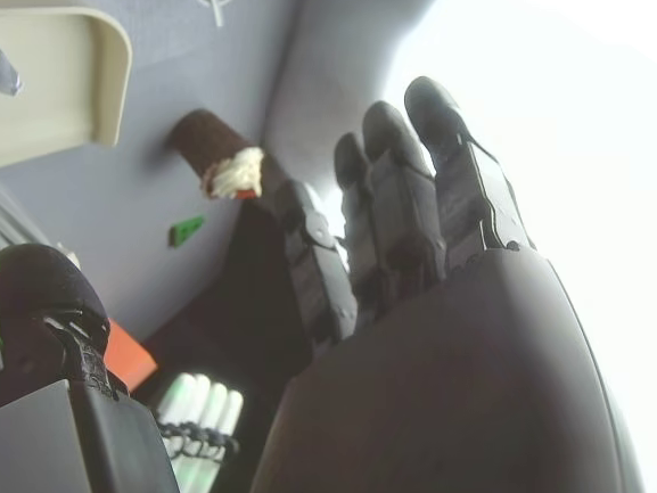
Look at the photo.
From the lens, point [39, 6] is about 15.8 centimeters away.
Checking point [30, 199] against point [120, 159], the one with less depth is point [30, 199].
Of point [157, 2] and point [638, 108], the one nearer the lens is point [157, 2].
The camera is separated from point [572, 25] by 25.3 centimeters.
